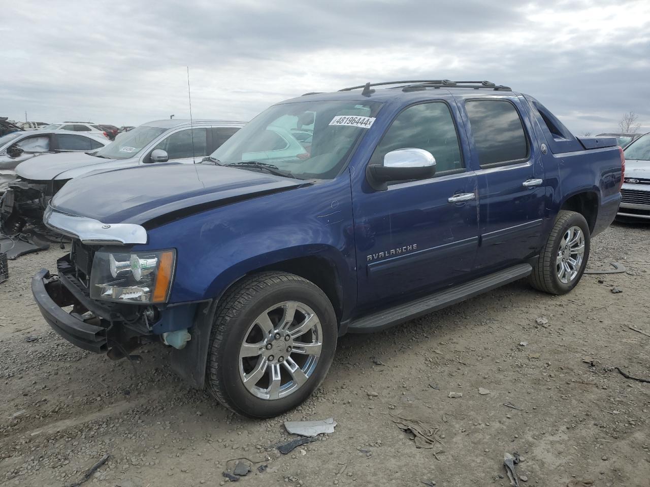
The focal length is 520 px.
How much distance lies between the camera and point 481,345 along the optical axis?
4.05m

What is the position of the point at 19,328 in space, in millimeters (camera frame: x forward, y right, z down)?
(4383, -2555, 710)

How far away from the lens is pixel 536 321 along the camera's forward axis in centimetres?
451

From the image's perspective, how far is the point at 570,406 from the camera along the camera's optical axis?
3150 millimetres

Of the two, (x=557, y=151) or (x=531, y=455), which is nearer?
(x=531, y=455)

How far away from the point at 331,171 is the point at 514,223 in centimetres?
182

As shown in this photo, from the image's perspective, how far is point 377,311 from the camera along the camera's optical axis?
356 cm

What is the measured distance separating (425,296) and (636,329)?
1908 mm

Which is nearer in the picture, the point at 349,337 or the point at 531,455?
the point at 531,455

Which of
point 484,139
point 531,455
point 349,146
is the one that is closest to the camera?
point 531,455

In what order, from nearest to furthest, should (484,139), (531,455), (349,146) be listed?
(531,455), (349,146), (484,139)

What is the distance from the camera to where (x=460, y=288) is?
4047 mm

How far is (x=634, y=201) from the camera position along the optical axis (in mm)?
8742

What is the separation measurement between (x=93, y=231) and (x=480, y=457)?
7.48ft

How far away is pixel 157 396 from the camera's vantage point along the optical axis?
10.8ft

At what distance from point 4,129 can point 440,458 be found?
15.5 m

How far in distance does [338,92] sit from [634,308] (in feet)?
10.9

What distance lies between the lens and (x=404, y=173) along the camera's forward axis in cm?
313

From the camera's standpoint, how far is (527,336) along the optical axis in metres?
4.23

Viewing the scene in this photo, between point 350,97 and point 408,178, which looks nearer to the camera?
point 408,178

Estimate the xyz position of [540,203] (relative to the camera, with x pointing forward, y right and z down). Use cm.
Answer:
(446, 183, -34)

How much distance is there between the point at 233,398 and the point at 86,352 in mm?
1669

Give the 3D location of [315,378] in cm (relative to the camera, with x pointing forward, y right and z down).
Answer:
(316, -6, 81)
